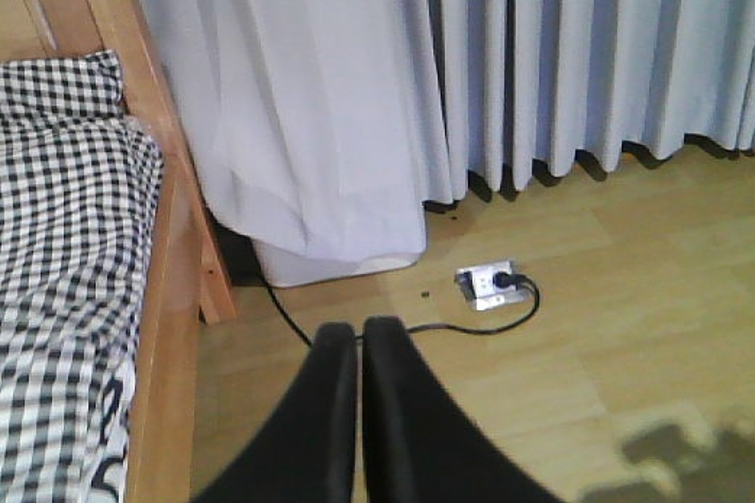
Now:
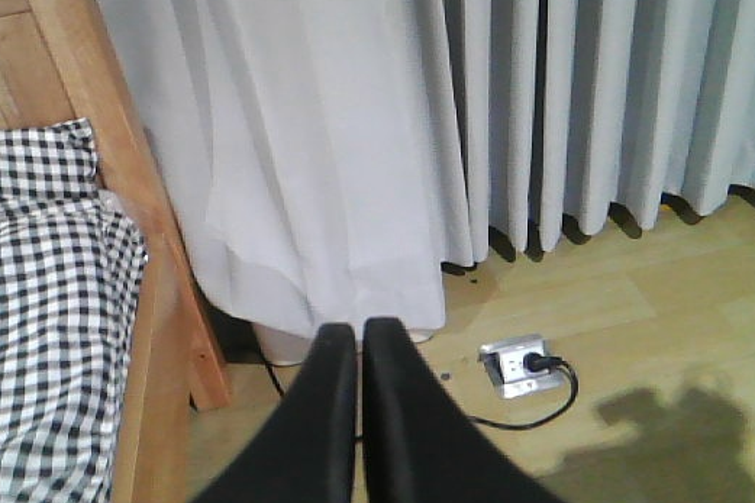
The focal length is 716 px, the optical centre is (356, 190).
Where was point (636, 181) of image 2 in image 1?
[600, 130]
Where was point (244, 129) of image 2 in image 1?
[247, 66]
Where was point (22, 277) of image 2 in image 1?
[64, 170]
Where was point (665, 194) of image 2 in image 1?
[627, 142]
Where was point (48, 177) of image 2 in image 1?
[81, 99]
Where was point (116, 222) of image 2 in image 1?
[139, 138]
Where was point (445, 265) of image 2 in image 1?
[427, 204]
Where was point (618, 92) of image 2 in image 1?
[580, 43]
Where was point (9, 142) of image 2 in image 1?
[48, 69]
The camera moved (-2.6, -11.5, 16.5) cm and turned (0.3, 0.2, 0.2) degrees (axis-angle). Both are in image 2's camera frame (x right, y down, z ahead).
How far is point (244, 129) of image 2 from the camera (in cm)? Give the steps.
In image 1: (247, 66)
Lens distortion: small
With the camera's turn undone = (247, 66) rotated by (-0.3, -0.2, -0.2) degrees = (244, 70)
Parallax in y = 70 - 129 = -59 px
Pixels from centre = 70 - 190 = -120 px
Depth = (focal length * move down - pixels from centre * move ahead) / parallax = (716 * (-11.5) - (-120) * 16.5) / (-59) = (-8234 - (-1980)) / (-59) = -6254 / (-59) = 106.0 cm
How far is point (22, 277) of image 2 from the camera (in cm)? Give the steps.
In image 1: (64, 170)
Lens distortion: small
With the camera's turn undone = (64, 170) rotated by (-0.3, -0.2, -0.2) degrees = (61, 175)
Parallax in y = 175 - 277 = -102 px
Pixels from centre = 175 - 190 = -15 px
Depth = (focal length * move down - pixels from centre * move ahead) / parallax = (716 * (-11.5) - (-15) * 16.5) / (-102) = (-8234 - (-247.5)) / (-102) = -7986.5 / (-102) = 78.3 cm
